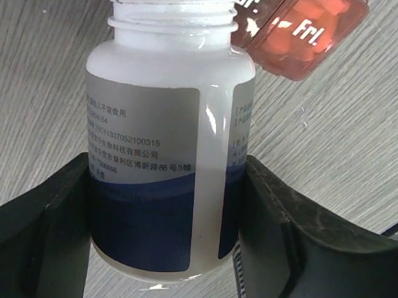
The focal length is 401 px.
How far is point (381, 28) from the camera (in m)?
0.167
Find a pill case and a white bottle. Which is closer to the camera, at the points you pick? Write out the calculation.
Pill case: pixel (296, 25), depth ≈ 13.8 cm
White bottle: pixel (167, 108), depth ≈ 9.9 cm
Comparison: 9.9 < 13.8
Answer: white bottle
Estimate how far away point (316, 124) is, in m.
0.202
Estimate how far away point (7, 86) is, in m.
0.183
